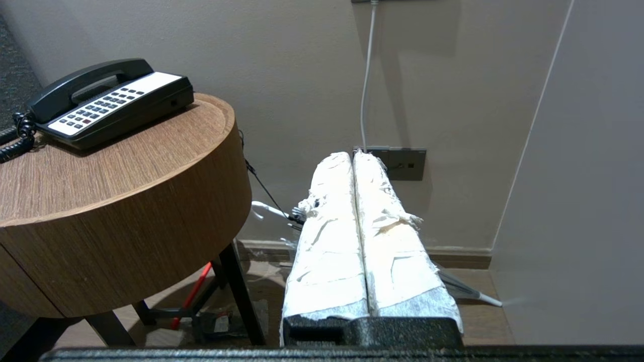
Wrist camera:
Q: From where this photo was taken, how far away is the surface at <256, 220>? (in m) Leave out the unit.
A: 0.971
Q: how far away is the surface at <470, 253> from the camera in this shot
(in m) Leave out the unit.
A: 0.965
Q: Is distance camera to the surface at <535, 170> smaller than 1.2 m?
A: yes
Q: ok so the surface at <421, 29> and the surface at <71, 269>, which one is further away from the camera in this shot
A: surface at <421, 29>
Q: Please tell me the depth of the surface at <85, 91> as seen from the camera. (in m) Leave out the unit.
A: 0.529
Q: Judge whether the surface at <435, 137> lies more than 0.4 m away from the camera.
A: yes
